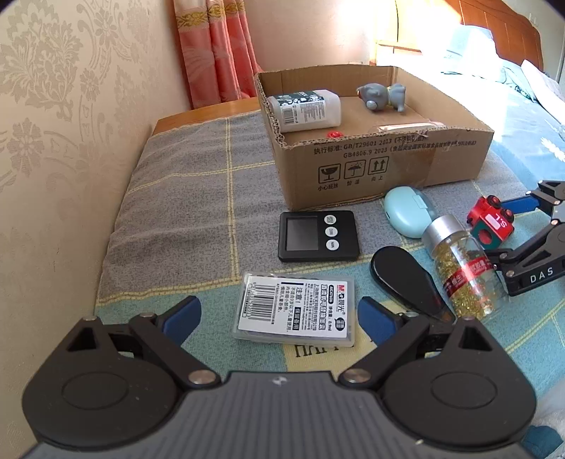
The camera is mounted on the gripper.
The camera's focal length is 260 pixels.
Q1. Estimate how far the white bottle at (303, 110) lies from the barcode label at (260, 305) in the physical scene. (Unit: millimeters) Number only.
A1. 225

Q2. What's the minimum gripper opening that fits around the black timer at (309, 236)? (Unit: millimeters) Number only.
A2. 68

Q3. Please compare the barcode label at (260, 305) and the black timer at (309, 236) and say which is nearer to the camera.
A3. barcode label

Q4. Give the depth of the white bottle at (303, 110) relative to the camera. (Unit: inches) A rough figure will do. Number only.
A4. 11

